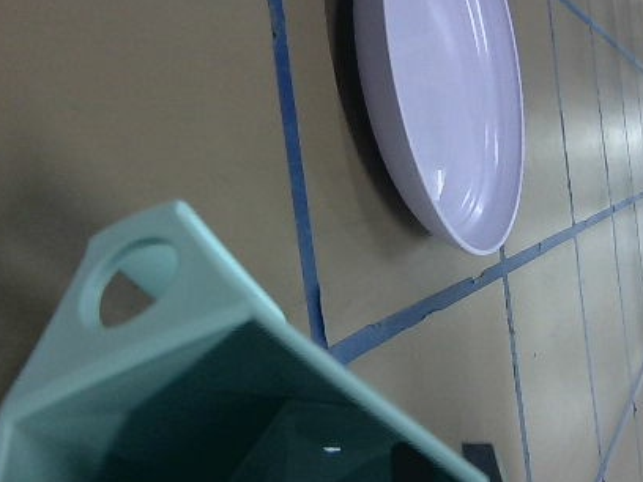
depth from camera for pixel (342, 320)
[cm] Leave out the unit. 29.4
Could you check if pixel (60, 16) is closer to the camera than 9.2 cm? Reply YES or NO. NO
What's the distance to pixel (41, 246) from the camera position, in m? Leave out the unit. 0.177
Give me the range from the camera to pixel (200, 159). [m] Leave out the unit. 0.228
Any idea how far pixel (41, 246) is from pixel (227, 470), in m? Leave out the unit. 0.073
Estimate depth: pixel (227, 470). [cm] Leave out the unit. 19.3
